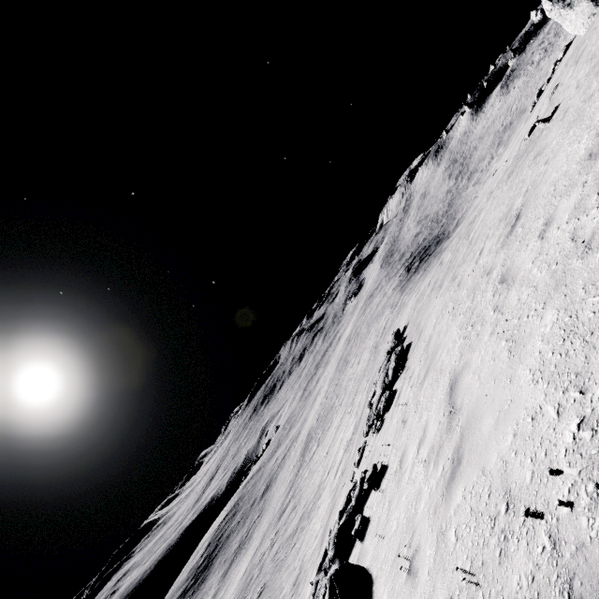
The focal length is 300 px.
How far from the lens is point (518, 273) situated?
493 cm

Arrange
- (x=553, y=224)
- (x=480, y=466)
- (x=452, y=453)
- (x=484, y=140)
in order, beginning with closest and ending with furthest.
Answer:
(x=480, y=466) → (x=452, y=453) → (x=553, y=224) → (x=484, y=140)

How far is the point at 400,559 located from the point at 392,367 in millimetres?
8873

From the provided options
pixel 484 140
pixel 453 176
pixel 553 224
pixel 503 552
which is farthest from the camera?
pixel 453 176

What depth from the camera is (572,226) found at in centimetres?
393

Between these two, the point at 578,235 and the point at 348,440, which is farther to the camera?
the point at 348,440

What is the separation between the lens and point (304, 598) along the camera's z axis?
15469 mm

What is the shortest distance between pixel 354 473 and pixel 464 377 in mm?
12873

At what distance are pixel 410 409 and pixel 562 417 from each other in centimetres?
583

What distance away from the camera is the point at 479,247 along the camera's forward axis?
9570 mm

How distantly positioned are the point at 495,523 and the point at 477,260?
25.7ft

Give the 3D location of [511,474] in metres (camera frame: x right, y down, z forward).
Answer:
(1.82, 1.50, 2.57)

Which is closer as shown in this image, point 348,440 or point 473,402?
point 473,402

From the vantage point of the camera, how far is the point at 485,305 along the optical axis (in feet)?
19.1

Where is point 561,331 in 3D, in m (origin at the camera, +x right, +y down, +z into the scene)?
(2.54, 0.31, 2.91)

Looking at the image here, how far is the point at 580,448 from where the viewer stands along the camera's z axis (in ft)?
6.51

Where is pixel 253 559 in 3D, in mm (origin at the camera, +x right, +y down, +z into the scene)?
(-4604, 25812, 29766)

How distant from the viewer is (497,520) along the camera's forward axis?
8.12ft

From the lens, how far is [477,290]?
6.97m

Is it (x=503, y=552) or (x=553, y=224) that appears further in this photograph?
(x=553, y=224)

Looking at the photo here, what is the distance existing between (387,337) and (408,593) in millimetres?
24309

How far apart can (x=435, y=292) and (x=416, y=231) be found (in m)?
71.3

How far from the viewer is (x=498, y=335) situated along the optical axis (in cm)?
439
